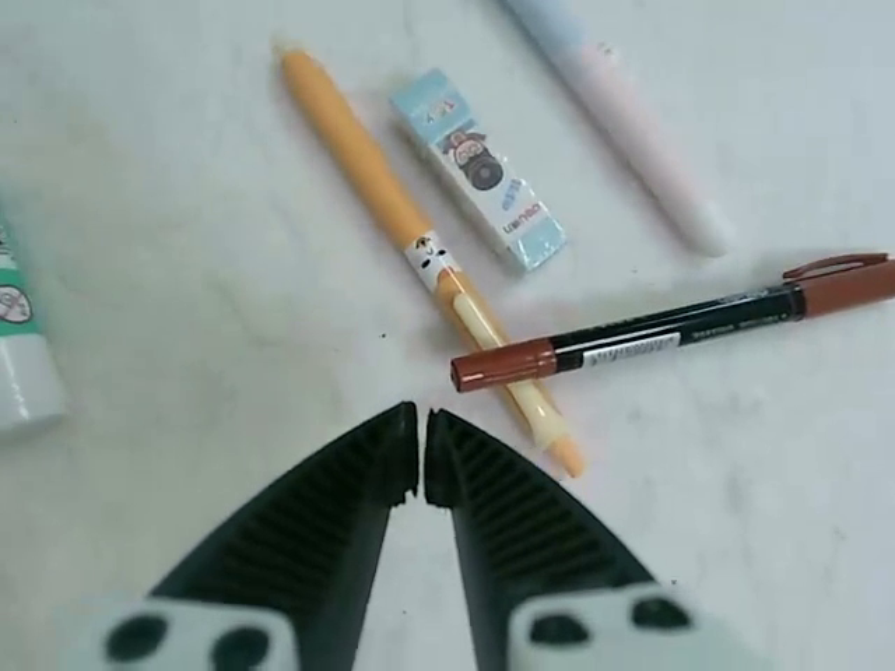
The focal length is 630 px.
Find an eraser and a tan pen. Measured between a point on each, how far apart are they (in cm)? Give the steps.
Eraser: pixel (518, 224), depth ≈ 16.7 cm
Tan pen: pixel (361, 160), depth ≈ 16.6 cm
Difference across the image ≈ 4.5 cm
Depth difference = 16.7 - 16.6 = 0.1 cm
Distance = √(difference across the image² + depth difference²) = √(4.5² + 0.1²) = 4.5 cm
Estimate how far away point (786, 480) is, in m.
0.18
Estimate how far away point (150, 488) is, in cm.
16.3
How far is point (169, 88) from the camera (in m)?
0.17
